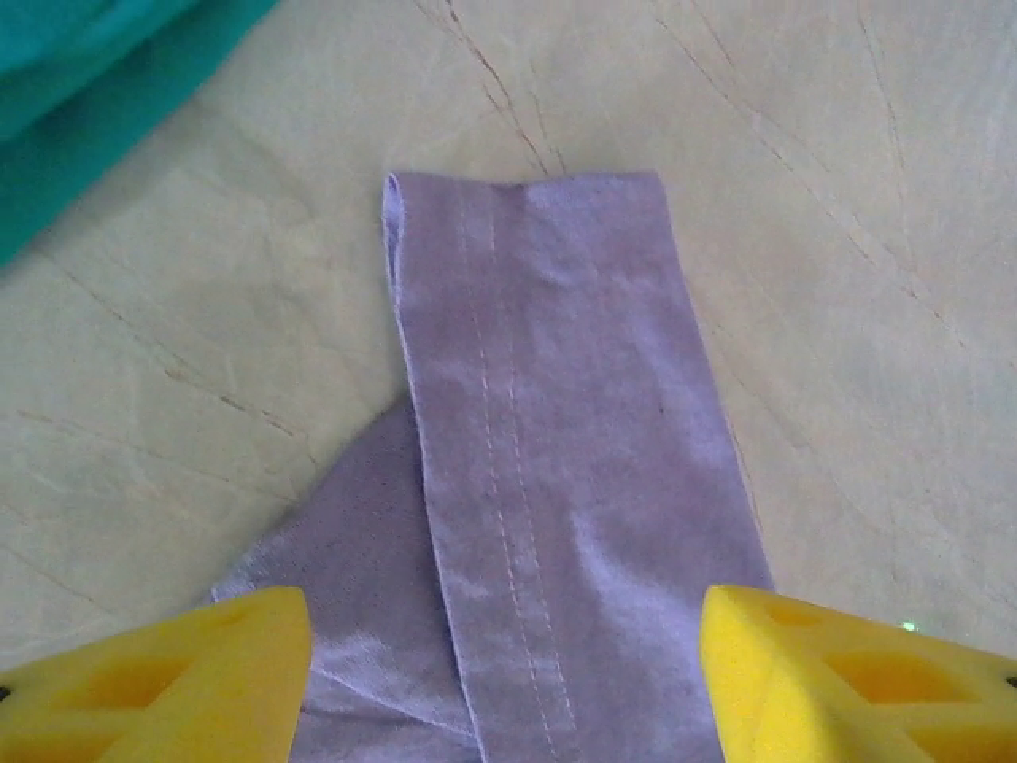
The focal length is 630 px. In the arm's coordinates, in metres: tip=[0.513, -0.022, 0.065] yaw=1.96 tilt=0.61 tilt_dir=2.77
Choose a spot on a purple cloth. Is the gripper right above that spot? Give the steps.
Purple cloth: at (506, 604)
Going straight down, the gripper lands at: (418, 550)
Error right in the image ~ 0.020 m
Error up in the image ~ -0.016 m
Image right, in the arm's axes = (cos(yaw), sin(yaw)) = (cos(1.96), sin(1.96)) = (-0.379, 0.925)
Image up, in the arm's axes = (-sin(yaw), cos(yaw)) = (-0.925, -0.379)
Move = error right * image right + error up * image up = 0.020 * (-0.379, 0.925) + (-0.016) * (-0.925, -0.379) = (0.007, 0.025) m
Target = tip + move = (0.513, -0.022) + (0.007, 0.025) = (0.520, 0.003) m
Distance to move = sqrt(0.007**2 + 0.025**2) = 0.026 m
Lined up (within 0.02 m)? 0.026 >= 0.02, so no
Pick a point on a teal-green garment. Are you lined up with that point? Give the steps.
Teal-green garment: at (92, 70)
Going straight down, the gripper lands at: (418, 550)
Error right in the image ~ -0.053 m
Error up in the image ~ 0.079 m
Image right, in the arm's axes = (cos(yaw), sin(yaw)) = (cos(1.96), sin(1.96)) = (-0.379, 0.925)
Image up, in the arm's axes = (-sin(yaw), cos(yaw)) = (-0.925, -0.379)
Move = error right * image right + error up * image up = -0.053 * (-0.379, 0.925) + 0.079 * (-0.925, -0.379) = (-0.053, -0.079) m
Target = tip + move = (0.513, -0.022) + (-0.053, -0.079) = (0.460, -0.101) m
Distance to move = sqrt((-0.053)**2 + (-0.079)**2) = 0.095 m
Lined up (within 0.02 m)? 0.095 >= 0.02, so no
